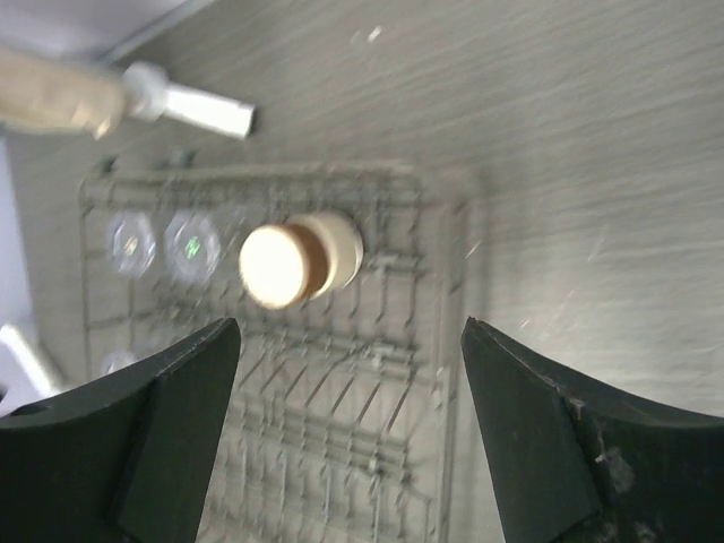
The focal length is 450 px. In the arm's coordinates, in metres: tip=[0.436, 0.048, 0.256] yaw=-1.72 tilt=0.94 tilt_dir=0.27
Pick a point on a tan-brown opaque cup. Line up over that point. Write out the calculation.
Tan-brown opaque cup: pixel (295, 260)
Spot straight below the gripper: (498, 285)
Gap right in the image: about -0.136 m
Gap up in the image: about 0.021 m
Image right, in the arm's axes = (cos(yaw), sin(yaw)) = (cos(-1.72), sin(-1.72)) = (-0.149, -0.989)
Image up, in the arm's axes = (-sin(yaw), cos(yaw)) = (0.989, -0.149)
Move = gap right * image right + gap up * image up = -0.136 * (-0.149, -0.989) + 0.021 * (0.989, -0.149) = (0.041, 0.131) m
New position = tip + move = (0.436, 0.048) + (0.041, 0.131) = (0.477, 0.179) m
Distance to move = sqrt(0.041^2 + 0.131^2) = 0.137 m
Already lined up (within 0.02 m)? 0.137 >= 0.02, so no
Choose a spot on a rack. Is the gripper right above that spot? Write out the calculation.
Rack: pixel (335, 447)
Spot straight below the gripper: (498, 285)
Gap right in the image: about -0.164 m
Gap up in the image: about -0.174 m
Image right, in the arm's axes = (cos(yaw), sin(yaw)) = (cos(-1.72), sin(-1.72)) = (-0.149, -0.989)
Image up, in the arm's axes = (-sin(yaw), cos(yaw)) = (0.989, -0.149)
Move = gap right * image right + gap up * image up = -0.164 * (-0.149, -0.989) + (-0.174) * (0.989, -0.149) = (-0.148, 0.188) m
New position = tip + move = (0.436, 0.048) + (-0.148, 0.188) = (0.288, 0.236) m
Distance to move = sqrt((-0.148)^2 + 0.188^2) = 0.239 m
Lined up (within 0.02 m)? 0.239 >= 0.02, so no
